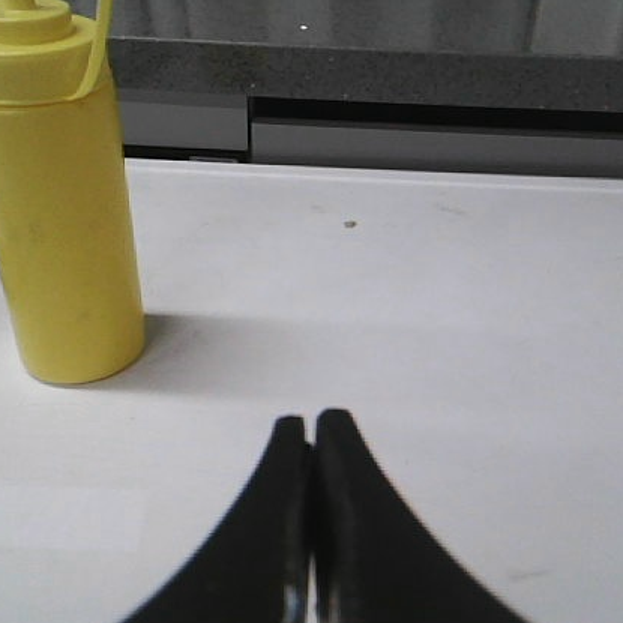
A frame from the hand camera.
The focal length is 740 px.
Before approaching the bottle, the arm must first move 4.3 in to the left and 1.3 in up.
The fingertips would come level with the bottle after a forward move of 7.4 in.
